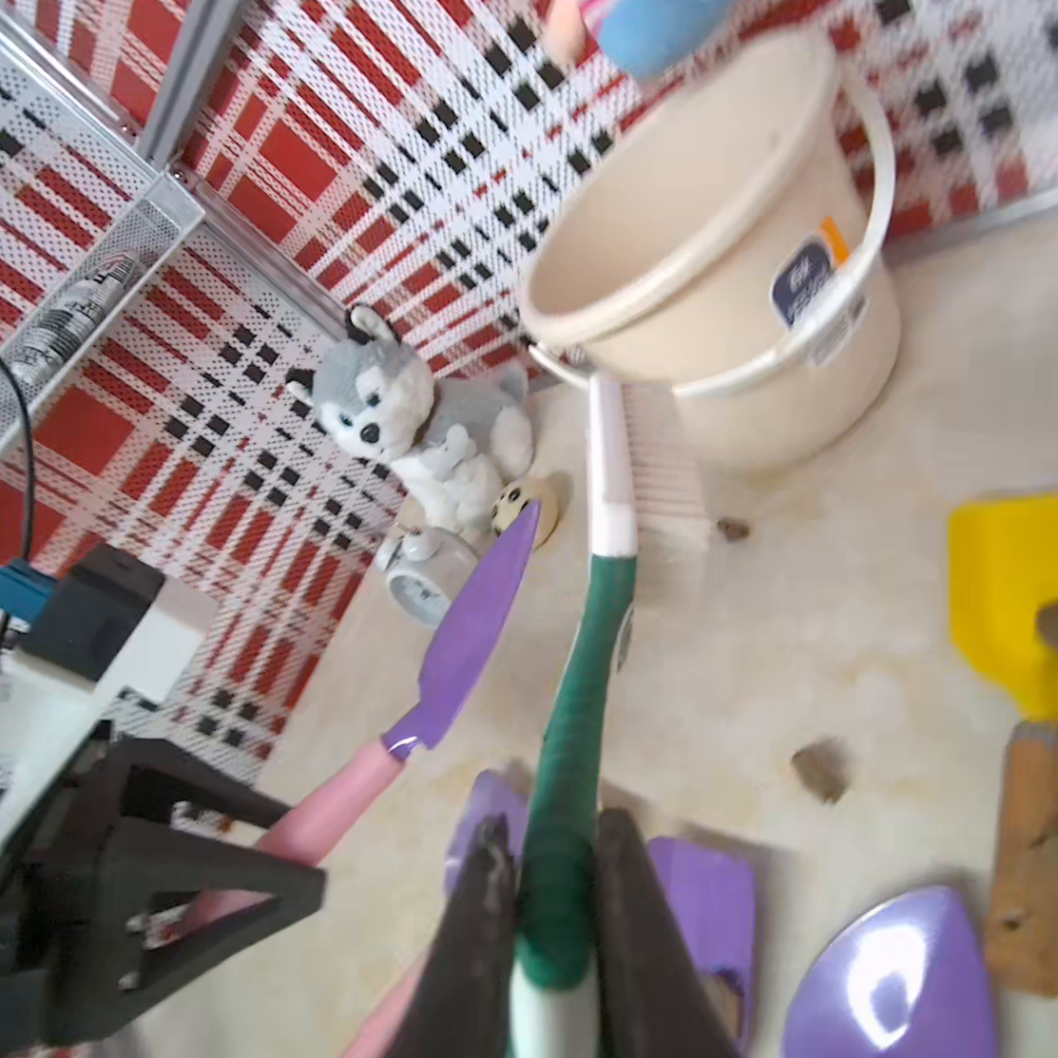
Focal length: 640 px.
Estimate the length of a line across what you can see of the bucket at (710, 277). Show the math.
Actual span ≈ 23.0 cm
Edges: (608, 157), (899, 326)
Span in the image = sqrt((899 - 608)^2 + (326 - 157)^2) = 337 px
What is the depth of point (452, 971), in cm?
6.6
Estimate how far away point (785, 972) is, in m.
0.281
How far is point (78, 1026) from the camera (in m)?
0.207
